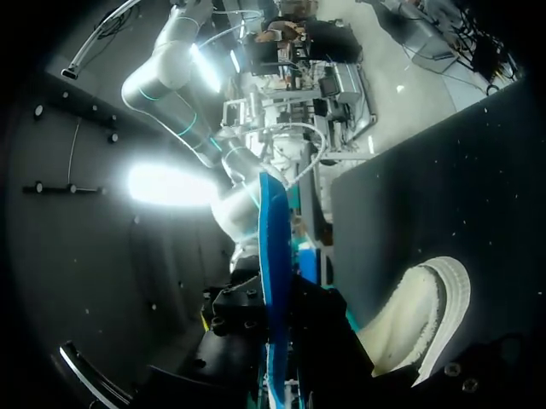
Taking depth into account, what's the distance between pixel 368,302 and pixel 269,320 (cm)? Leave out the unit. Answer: 34.3
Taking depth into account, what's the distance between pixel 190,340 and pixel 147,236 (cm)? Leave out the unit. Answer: 248.8
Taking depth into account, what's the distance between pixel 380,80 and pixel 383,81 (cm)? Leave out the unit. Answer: 5.8
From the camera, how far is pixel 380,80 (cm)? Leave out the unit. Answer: 107.7
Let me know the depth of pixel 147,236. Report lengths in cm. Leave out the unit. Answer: 241.9
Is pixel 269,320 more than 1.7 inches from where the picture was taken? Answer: yep
